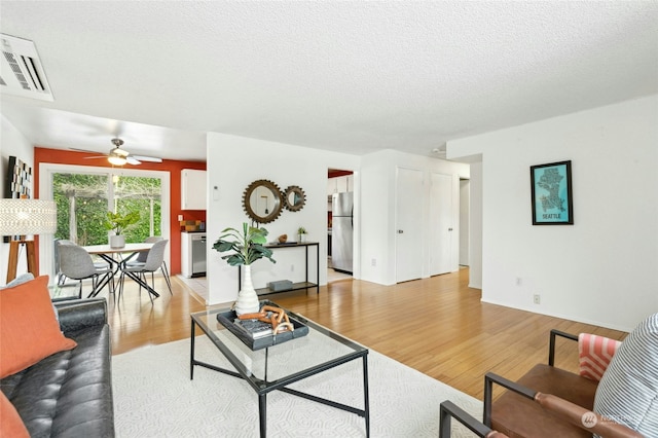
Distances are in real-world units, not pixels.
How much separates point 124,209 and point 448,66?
591 centimetres

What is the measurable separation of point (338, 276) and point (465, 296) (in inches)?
93.6

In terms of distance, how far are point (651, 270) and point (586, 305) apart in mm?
653

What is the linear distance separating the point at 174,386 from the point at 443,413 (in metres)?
1.80

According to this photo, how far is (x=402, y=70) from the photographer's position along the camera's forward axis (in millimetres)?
2342

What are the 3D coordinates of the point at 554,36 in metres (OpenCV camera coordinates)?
(1.40, -1.13, 1.92)

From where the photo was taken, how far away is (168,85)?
8.63 ft

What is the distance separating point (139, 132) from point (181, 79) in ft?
6.75

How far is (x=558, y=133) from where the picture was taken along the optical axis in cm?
349

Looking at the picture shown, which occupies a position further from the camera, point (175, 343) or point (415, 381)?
point (175, 343)

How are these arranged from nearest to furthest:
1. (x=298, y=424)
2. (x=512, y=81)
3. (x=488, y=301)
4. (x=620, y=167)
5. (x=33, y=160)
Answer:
(x=298, y=424) → (x=512, y=81) → (x=620, y=167) → (x=488, y=301) → (x=33, y=160)

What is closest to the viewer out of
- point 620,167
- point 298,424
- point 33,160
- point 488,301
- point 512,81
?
point 298,424

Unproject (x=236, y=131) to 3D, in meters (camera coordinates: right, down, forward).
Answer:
(-1.20, -1.14, 4.02)

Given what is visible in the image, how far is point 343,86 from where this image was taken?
104 inches

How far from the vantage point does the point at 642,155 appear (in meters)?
2.98

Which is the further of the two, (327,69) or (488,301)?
(488,301)

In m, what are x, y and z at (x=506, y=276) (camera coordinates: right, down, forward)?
(2.28, 0.73, 3.97)

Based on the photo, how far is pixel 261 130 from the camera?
396 cm

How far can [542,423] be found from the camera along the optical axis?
1134 mm

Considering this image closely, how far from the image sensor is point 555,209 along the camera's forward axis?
352 cm

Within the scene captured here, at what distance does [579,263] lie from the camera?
337cm

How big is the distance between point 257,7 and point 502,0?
4.20 feet

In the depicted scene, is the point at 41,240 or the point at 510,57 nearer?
the point at 510,57
